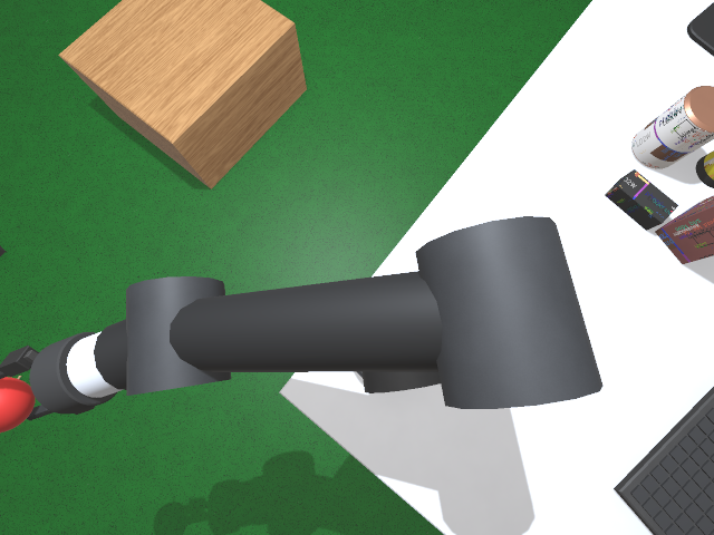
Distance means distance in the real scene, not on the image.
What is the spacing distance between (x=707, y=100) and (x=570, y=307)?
53.5cm

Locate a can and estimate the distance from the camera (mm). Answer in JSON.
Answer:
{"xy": [677, 129], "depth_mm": 538}

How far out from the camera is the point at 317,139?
1.493 m

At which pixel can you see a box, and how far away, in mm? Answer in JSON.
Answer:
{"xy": [642, 200], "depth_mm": 567}

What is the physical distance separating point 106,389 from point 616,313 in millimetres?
666

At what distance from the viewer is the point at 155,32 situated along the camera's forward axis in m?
1.221

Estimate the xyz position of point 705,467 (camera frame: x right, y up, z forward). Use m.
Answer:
(0.459, -0.263, 0.496)

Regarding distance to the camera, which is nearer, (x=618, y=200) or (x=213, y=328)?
(x=213, y=328)

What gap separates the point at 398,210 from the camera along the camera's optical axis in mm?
1425

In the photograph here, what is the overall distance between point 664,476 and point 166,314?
2.096 feet

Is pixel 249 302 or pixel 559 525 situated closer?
pixel 249 302

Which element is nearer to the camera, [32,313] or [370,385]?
[370,385]

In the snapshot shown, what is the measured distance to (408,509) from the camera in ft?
3.900

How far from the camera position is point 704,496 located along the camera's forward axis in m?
0.488

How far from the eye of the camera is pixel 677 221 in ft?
1.810

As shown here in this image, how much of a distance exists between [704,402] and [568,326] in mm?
500

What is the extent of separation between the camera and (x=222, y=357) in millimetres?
320

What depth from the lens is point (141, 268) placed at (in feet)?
4.487

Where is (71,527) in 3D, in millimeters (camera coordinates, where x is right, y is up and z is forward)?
(-887, -810, 1173)
